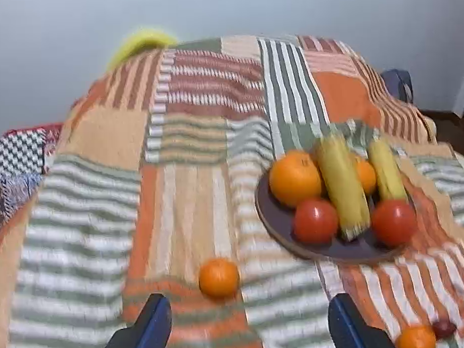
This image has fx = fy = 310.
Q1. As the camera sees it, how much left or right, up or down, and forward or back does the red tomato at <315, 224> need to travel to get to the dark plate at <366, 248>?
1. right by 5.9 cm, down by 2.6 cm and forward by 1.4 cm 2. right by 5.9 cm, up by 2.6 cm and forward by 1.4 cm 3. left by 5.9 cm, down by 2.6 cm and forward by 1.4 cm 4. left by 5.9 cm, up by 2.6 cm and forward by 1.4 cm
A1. 1.

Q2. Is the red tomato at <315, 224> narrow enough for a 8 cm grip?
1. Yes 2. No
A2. 1.

